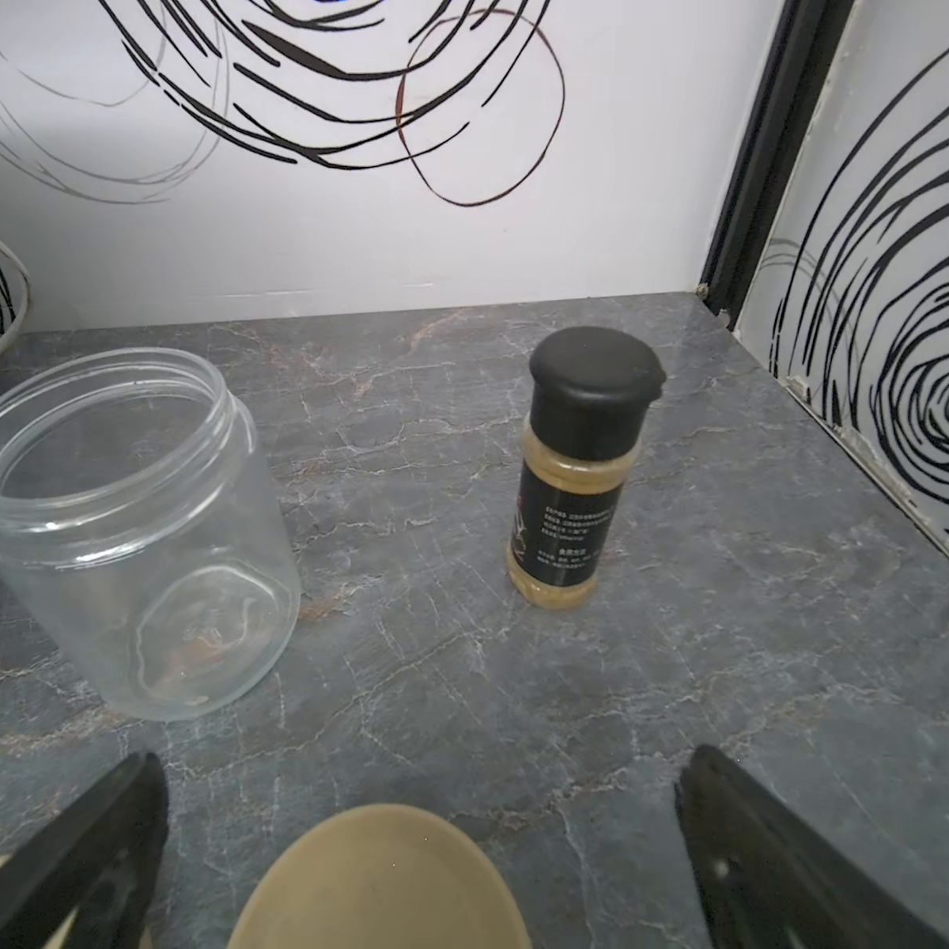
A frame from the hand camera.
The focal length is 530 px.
1. Are my fingertips within 73mm of the small dark-capped spice shaker at <576, 477>? Reply YES or NO.
NO
